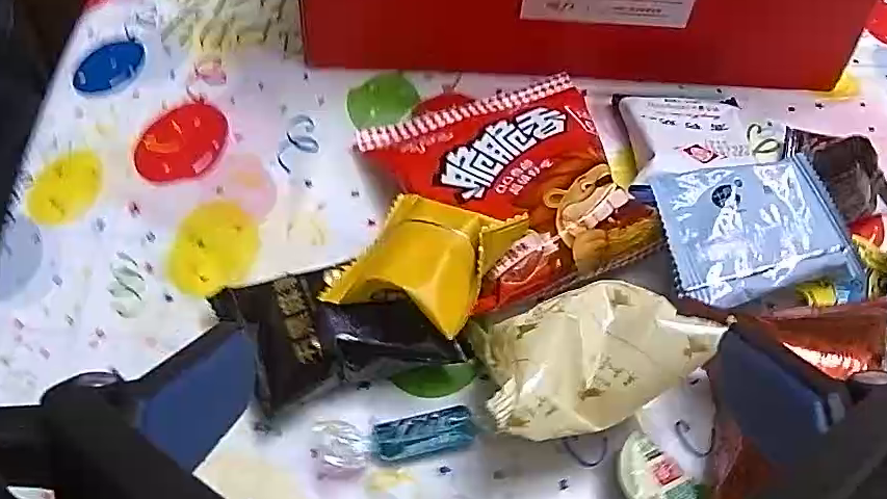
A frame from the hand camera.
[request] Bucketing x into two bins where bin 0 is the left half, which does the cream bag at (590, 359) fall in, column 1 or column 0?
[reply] Column 1.
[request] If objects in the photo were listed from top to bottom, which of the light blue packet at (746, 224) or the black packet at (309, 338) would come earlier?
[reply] The light blue packet.
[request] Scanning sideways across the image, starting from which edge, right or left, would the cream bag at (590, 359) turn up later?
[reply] Left.
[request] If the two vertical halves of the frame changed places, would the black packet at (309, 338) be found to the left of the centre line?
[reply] No.
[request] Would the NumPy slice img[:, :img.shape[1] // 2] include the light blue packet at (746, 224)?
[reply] No.
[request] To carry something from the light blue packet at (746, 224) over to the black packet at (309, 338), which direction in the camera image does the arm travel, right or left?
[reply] Left.
